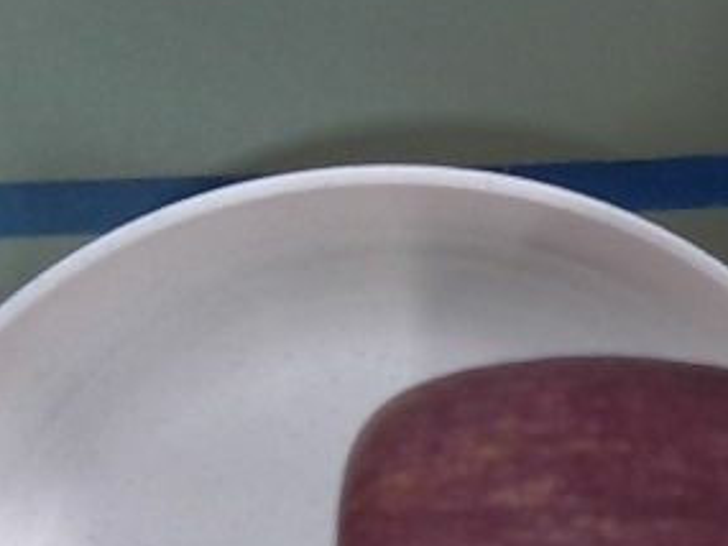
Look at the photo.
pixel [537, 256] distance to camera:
208mm
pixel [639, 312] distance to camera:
210mm
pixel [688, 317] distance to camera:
205mm
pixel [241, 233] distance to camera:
204mm
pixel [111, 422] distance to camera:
225mm
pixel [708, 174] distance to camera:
218mm
